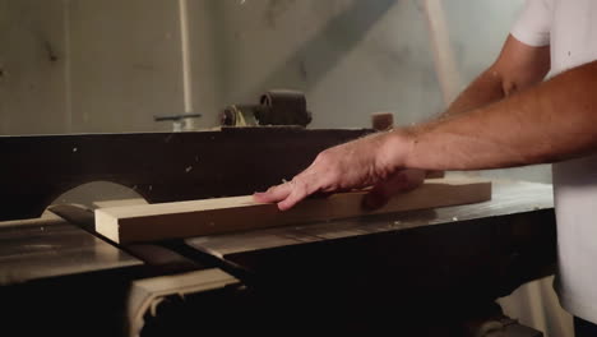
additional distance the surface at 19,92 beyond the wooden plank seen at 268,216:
471 mm
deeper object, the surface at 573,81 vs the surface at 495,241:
the surface at 495,241
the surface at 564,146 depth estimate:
863 mm
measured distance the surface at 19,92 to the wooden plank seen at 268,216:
697 mm
